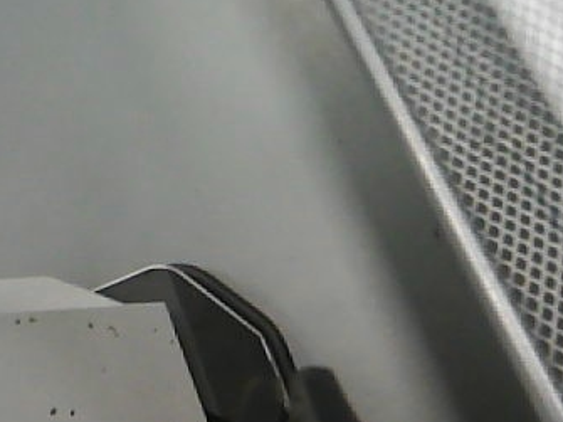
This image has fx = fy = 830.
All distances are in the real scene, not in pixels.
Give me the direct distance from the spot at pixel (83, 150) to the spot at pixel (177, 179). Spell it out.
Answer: fifteen centimetres
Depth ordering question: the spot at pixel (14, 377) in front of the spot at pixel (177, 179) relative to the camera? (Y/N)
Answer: Y
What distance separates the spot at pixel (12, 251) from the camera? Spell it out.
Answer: one hundred fifteen centimetres
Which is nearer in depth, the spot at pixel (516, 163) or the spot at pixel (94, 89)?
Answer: the spot at pixel (516, 163)
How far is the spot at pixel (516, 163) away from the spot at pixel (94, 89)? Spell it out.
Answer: one hundred centimetres
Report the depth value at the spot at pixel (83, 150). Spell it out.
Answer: one hundred eighteen centimetres
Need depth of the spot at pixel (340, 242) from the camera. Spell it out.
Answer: one hundred six centimetres
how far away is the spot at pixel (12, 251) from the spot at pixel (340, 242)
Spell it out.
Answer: forty-six centimetres
